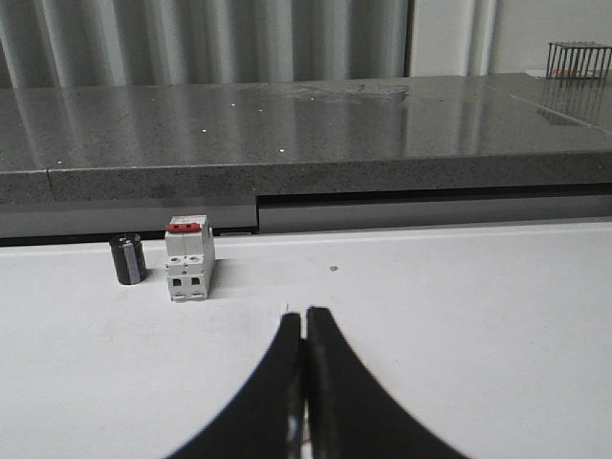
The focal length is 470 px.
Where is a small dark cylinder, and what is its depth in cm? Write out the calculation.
Location: (126, 246)
Edge pixels: (123, 234), (134, 283)
Apparent size = sqrt((134 - 123)**2 + (283 - 234)**2) = 50 px
Actual size ~ 5.1 cm
Depth = focal length * actual size / apparent size = 470 * 5.1 / 50 = 47.9 cm
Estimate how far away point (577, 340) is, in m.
0.397
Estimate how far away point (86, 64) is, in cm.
110.7
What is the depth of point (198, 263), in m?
0.441
